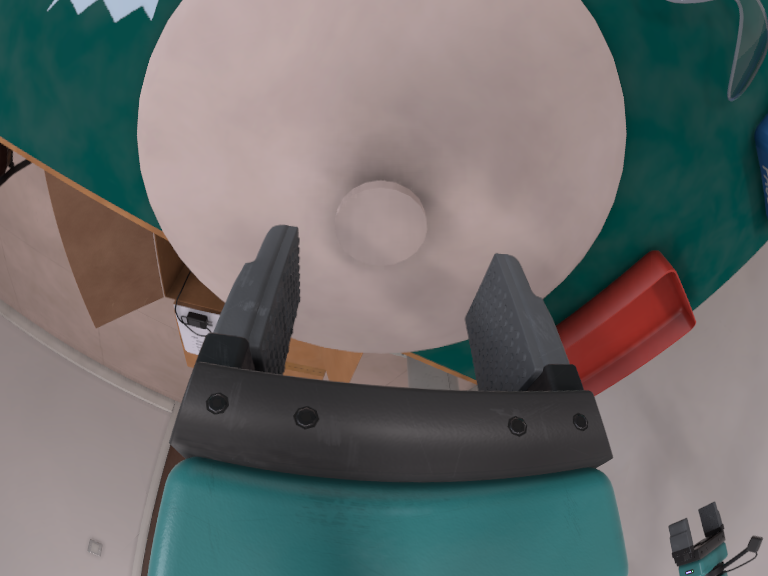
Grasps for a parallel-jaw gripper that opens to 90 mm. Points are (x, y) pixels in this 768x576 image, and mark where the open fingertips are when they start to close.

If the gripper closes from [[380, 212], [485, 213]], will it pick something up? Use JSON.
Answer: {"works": false, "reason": "finger_hits_object"}

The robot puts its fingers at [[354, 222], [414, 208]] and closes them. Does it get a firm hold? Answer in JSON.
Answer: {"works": false, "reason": "too_narrow"}

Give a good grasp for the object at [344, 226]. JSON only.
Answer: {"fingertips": [[318, 205], [445, 205]]}

